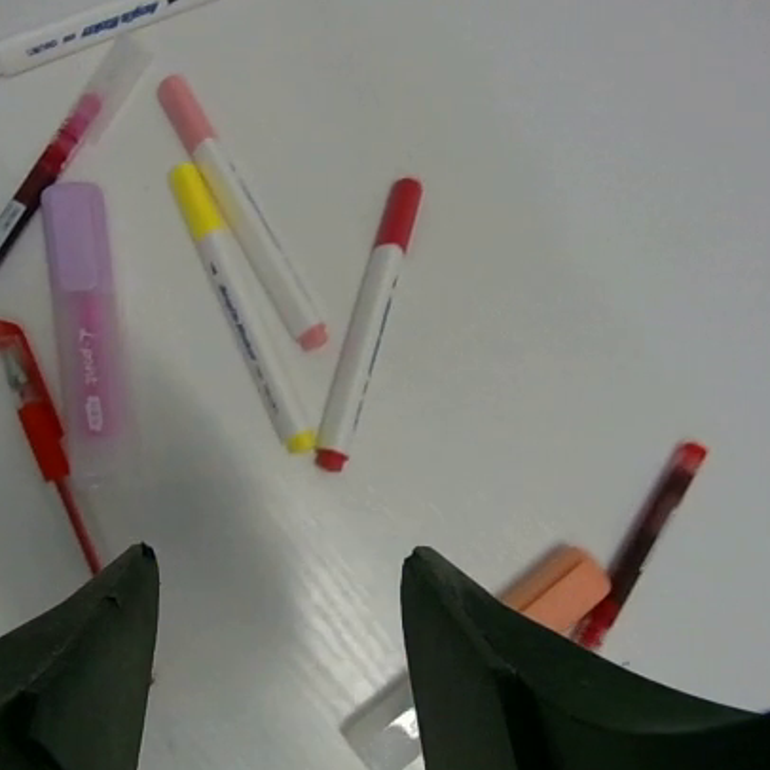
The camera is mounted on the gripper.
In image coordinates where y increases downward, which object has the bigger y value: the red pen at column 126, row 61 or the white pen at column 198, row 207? The white pen.
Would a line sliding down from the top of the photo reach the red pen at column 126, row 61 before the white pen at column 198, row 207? Yes.
